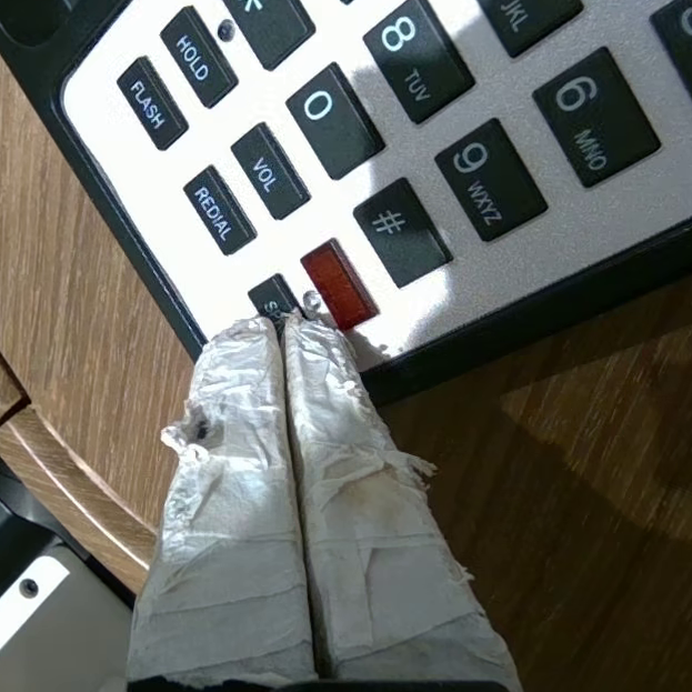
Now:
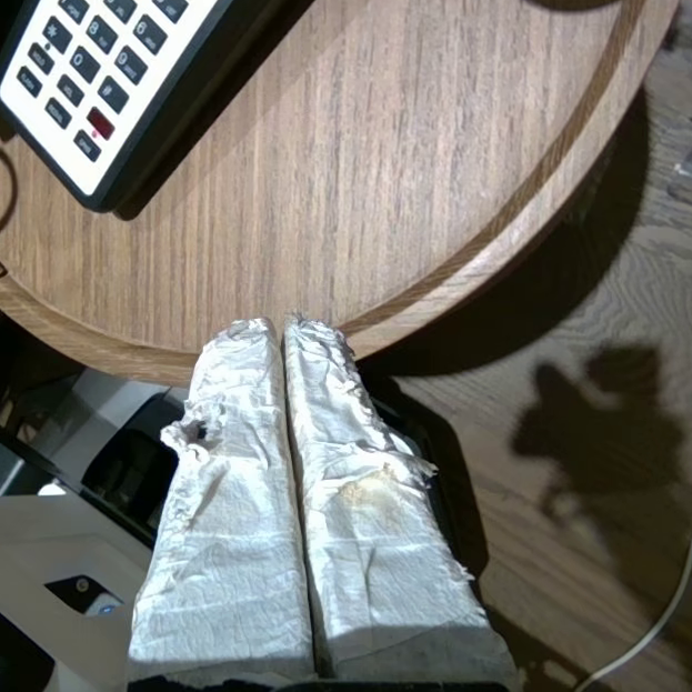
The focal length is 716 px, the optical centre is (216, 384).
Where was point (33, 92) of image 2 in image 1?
[155, 141]
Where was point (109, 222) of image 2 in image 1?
hidden
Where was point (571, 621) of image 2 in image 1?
hidden
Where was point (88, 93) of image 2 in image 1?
[312, 201]
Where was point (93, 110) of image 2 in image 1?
[320, 252]
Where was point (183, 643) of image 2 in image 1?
on the gripper
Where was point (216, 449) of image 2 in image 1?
on the gripper
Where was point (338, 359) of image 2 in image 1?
on the gripper
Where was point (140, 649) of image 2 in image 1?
on the gripper
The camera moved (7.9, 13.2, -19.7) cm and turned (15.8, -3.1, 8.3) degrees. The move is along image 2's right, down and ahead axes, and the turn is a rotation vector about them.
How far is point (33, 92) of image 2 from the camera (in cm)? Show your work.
In image 1: (155, 141)
Lens distortion: small
Without the rotation = (155, 141) rotated by (-15.8, 3.1, -8.3) degrees = (177, 355)
Shift in y = 355 - 92 = 263 px
Pixels from centre = 355 - 384 = -29 px
Depth = (focal length * move down - pixels from centre * move ahead) / shift = (716 * 13.2 - (-29) * (-19.7)) / 263 = (9451.2 - 571.3) / 263 = 8879.9 / 263 = 33.8 cm
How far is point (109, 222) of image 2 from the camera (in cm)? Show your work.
In image 1: hidden, so can't triangulate
Depth: about 37.0 cm
